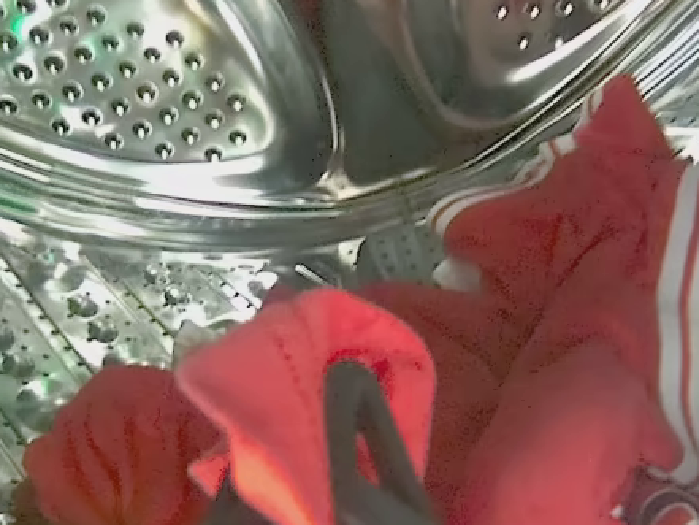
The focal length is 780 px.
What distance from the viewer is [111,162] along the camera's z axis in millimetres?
422

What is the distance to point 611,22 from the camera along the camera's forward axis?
0.417m

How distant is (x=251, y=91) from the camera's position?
415mm

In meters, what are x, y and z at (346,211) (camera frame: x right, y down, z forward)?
(-0.002, -0.028, 0.450)

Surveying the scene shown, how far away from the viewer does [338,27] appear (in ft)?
1.296

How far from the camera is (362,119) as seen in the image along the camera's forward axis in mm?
427

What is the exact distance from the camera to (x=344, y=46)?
1.317 feet

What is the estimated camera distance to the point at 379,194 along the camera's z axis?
0.452 meters

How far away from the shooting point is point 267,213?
17.51 inches

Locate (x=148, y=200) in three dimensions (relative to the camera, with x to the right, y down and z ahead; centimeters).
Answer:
(-10.8, -3.3, 42.2)

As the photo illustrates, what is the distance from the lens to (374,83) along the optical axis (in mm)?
415

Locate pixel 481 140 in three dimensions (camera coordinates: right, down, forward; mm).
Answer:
(72, -67, 442)
